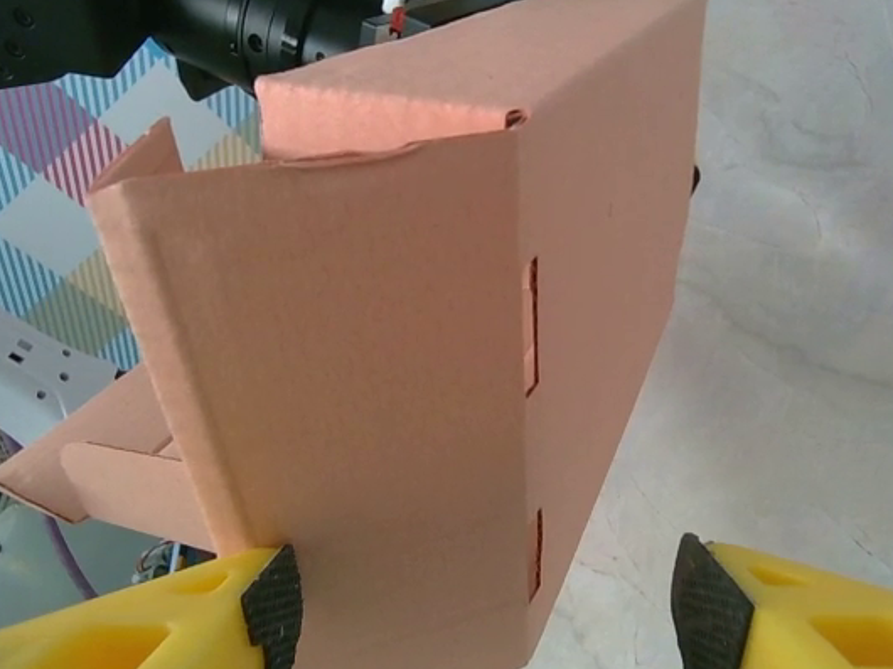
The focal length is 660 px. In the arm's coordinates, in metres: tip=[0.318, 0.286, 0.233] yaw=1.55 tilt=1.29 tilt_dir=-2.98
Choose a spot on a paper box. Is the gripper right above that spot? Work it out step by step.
Paper box: at (400, 319)
Spot straight below the gripper: below the picture
Error right in the picture ≈ 0.008 m
Error up in the picture ≈ 0.019 m
Picture right, in the arm's axes = (cos(yaw), sin(yaw)) = (cos(1.55), sin(1.55)) = (0.021, 1.000)
Picture up, in the arm's axes = (-sin(yaw), cos(yaw)) = (-1.000, 0.021)
Move = error right × picture right + error up × picture up = 0.008 × (0.021, 1.000) + 0.019 × (-1.000, 0.021) = (-0.019, 0.008) m
Goal = tip + move = (0.318, 0.286) + (-0.019, 0.008) = (0.299, 0.294) m
Distance to move = √((-0.019)² + 0.008²) = 0.021 m
Lined up (within 0.02 m)? 0.021 ≥ 0.02, so no
